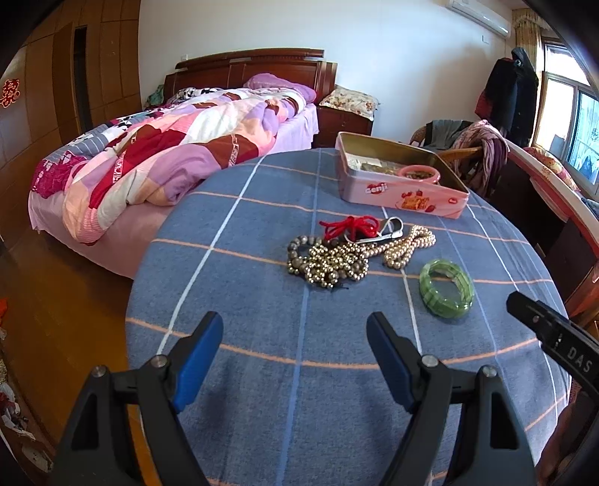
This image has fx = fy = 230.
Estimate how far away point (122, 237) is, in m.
0.56
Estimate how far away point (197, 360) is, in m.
0.08
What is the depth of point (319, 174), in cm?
32.5
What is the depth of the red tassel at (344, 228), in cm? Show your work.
Real size ~ 5.1 cm
Endpoints: (325, 230), (378, 227)
Size in pixels = sqrt((378 - 325)**2 + (230 - 227)**2) = 53 px
Distance = focal length * real size / size in pixels = 230 * 5.1 / 53 = 22.1 cm
